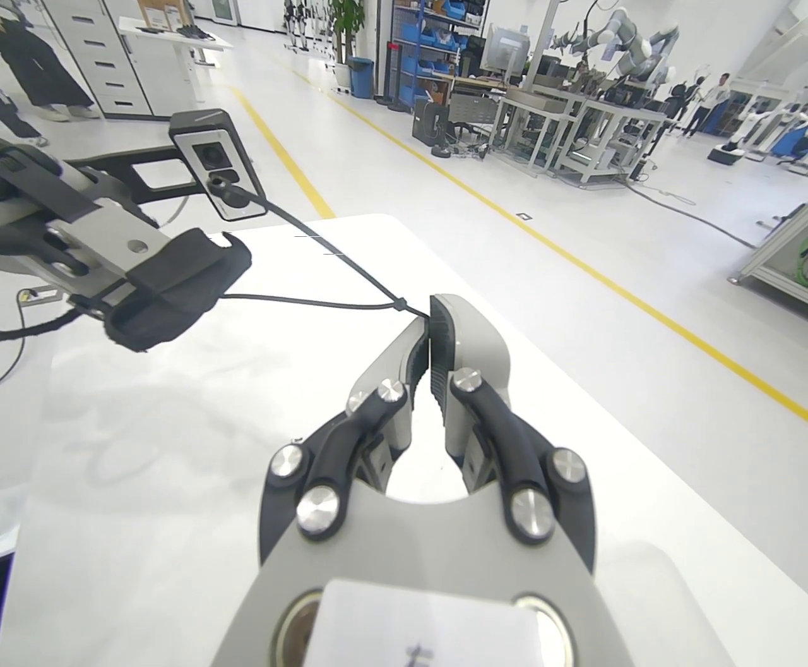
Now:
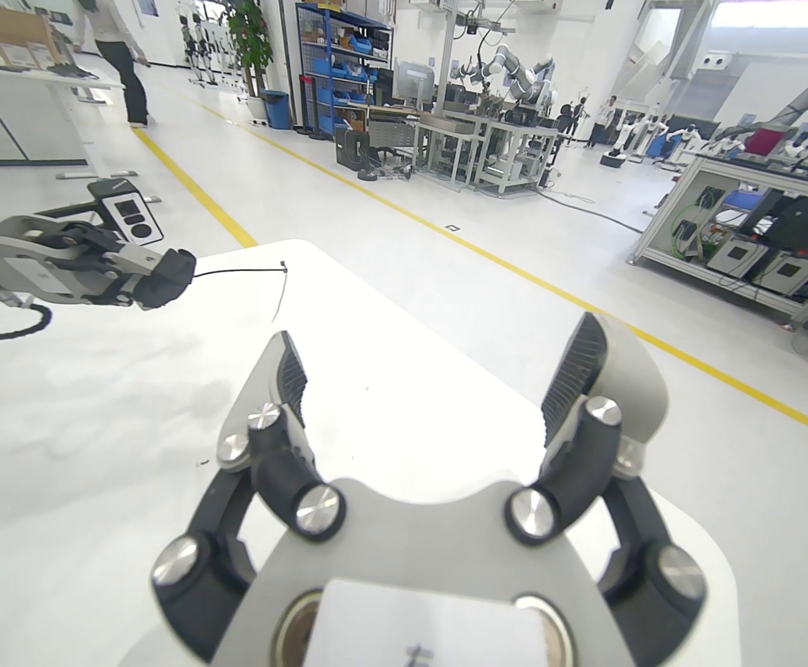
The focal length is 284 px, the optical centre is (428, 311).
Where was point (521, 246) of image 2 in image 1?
[599, 246]
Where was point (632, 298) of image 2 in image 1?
[731, 324]
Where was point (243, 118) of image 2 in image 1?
[328, 85]
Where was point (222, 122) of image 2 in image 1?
[309, 88]
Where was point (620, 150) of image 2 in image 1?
[737, 144]
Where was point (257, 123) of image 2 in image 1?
[340, 91]
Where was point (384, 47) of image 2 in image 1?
[478, 11]
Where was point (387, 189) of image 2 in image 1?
[459, 167]
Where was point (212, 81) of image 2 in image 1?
[304, 47]
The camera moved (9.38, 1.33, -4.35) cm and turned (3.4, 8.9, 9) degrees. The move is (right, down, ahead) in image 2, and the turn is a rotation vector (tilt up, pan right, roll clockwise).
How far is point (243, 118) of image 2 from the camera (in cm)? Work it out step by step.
Same point in image 1: (328, 85)
Lens distortion: small
With the camera's turn undone = (328, 85) rotated by (-3.4, -8.9, -9) degrees = (246, 117)
Disparity in x = 246 − 243 = 3 px, too small to triangulate
Estimated depth ≈ 502.9 cm
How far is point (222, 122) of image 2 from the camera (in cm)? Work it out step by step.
Same point in image 1: (309, 88)
Lens distortion: small
With the camera's turn undone = (309, 88) rotated by (-3.4, -8.9, -9) degrees = (225, 121)
Disparity in x = 225 − 222 = 3 px, too small to triangulate
Estimated depth ≈ 461.6 cm
